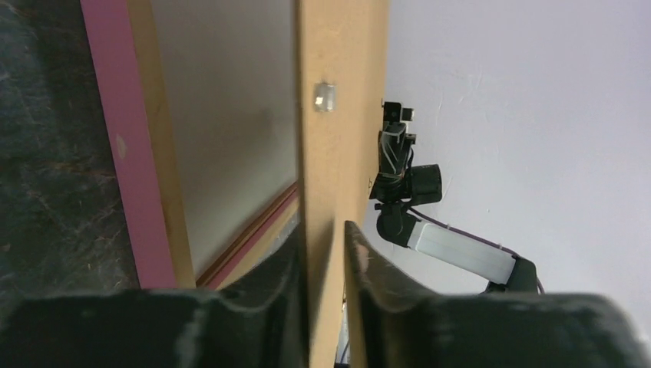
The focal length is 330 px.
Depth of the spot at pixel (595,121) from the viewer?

28.2 inches.

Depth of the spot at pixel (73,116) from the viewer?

4.9 inches.

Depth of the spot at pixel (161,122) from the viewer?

5.8 inches.

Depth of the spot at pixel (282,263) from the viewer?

3.8 inches.

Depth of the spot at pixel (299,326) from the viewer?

3.9 inches.

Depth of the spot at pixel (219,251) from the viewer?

9.3 inches.

